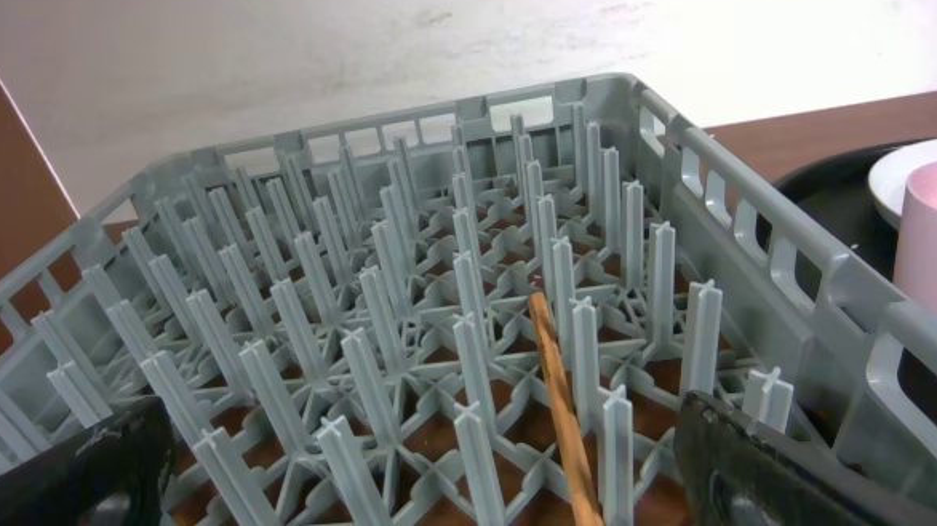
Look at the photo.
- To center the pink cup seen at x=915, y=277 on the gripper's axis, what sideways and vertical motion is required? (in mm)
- 252 millimetres to the right; 62 millimetres down
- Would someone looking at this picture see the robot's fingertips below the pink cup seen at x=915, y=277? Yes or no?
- Yes
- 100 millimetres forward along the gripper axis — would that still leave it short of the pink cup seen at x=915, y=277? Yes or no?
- Yes
